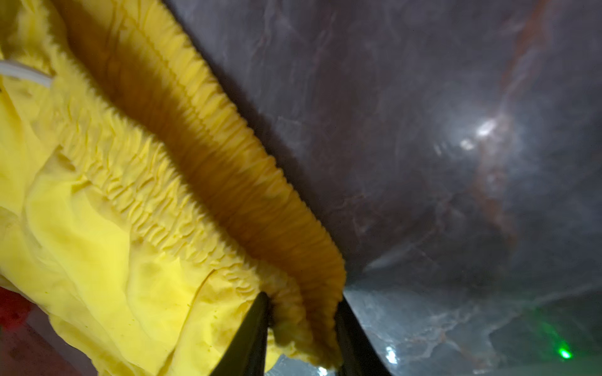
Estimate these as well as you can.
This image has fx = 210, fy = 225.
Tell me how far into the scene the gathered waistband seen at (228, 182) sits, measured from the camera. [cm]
Somewhere near 8.7 cm.

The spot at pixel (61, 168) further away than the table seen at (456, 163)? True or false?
true

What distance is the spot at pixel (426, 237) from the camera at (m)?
0.076 m.

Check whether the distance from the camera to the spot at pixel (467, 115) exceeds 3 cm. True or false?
true

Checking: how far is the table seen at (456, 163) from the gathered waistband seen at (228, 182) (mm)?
About 80 mm apart.

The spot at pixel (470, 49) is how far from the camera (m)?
Depth: 0.053 m.

